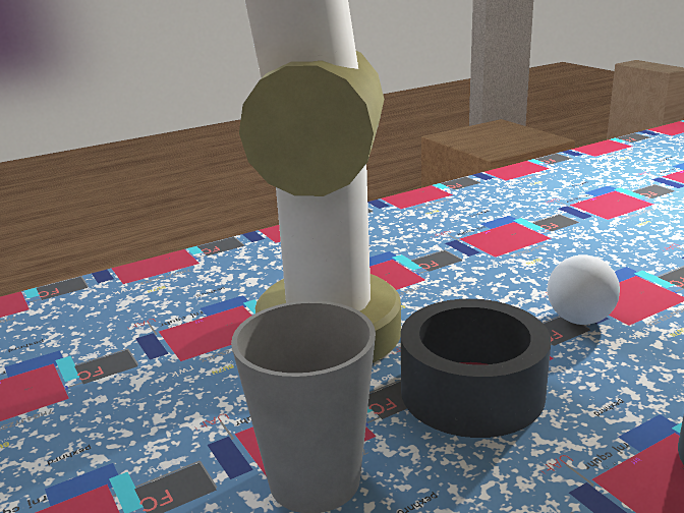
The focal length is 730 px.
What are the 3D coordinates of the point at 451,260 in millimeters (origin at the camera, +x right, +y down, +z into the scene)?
(108, 4, 719)

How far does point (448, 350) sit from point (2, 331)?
1.250ft

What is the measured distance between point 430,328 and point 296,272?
0.11 metres

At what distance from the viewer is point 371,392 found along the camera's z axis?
1.726ft

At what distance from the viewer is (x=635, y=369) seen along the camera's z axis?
53.6 centimetres

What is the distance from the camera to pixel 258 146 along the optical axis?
1.594 feet

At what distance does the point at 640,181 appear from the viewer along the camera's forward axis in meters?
0.90

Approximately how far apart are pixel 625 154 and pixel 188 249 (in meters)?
0.61

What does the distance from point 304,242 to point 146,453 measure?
0.587 ft

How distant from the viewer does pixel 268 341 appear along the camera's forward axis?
0.43 meters

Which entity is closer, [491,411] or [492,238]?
[491,411]

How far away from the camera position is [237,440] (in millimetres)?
485

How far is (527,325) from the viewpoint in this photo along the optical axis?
508 mm

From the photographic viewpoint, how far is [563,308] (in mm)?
579

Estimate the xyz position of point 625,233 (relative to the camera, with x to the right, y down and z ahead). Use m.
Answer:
(0.297, -0.024, 0.758)

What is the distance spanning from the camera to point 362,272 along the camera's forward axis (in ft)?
1.82

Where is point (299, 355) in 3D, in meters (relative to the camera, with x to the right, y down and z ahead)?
(-0.026, 0.061, 0.447)

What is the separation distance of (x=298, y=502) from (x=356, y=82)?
0.866ft

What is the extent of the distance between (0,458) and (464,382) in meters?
0.31
